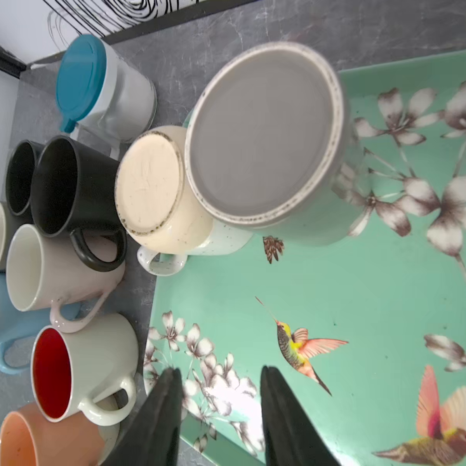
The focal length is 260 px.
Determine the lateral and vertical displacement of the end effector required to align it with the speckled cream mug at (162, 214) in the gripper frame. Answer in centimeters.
It's 3.5 cm left and 2.2 cm up in the gripper's frame.

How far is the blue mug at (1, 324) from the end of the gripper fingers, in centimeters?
roughly 31.4 cm

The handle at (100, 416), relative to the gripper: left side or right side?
The answer is left.

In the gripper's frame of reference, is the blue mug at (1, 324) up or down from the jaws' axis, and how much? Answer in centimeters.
In the gripper's frame, the vertical correction needed to align with the blue mug at (1, 324) is 12.9 cm down.

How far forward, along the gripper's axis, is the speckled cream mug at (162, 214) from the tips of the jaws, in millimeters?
92 mm in the pointing direction.

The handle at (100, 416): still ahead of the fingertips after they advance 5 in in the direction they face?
no

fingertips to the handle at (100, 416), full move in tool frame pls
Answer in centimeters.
In the end effector's own frame, reaching the handle at (100, 416) takes a move of 11.0 cm left, 16.5 cm down and 8.3 cm forward.

